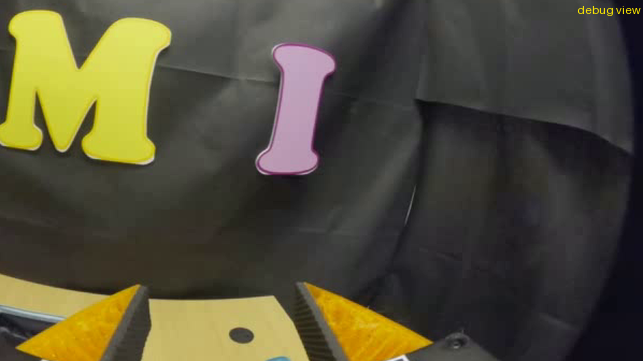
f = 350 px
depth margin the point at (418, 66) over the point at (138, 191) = 13.6 inches
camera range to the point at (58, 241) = 24.1 inches
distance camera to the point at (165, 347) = 23.5 inches
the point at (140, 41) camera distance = 22.9 inches
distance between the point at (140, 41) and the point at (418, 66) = 30.5 inches
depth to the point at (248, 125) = 28.0 inches
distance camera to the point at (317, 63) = 29.5 inches
